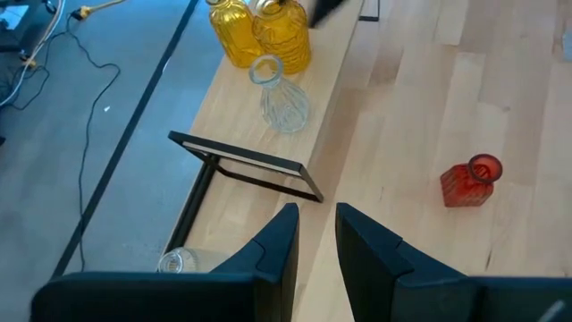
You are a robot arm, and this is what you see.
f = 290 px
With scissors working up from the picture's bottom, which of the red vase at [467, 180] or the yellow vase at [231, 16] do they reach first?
the red vase
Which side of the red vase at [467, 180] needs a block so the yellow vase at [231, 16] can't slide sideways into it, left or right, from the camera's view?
left
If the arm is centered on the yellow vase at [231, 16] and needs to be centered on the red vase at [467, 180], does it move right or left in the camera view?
right
